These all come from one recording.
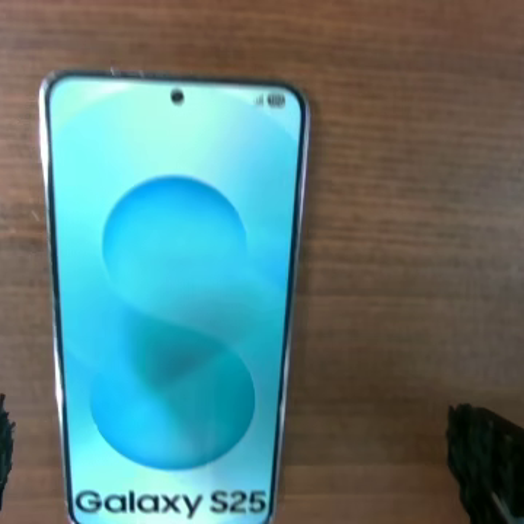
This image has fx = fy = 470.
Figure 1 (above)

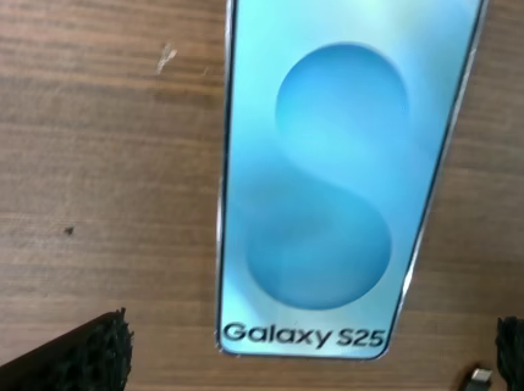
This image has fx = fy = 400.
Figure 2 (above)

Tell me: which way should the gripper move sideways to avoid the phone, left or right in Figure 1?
Right.

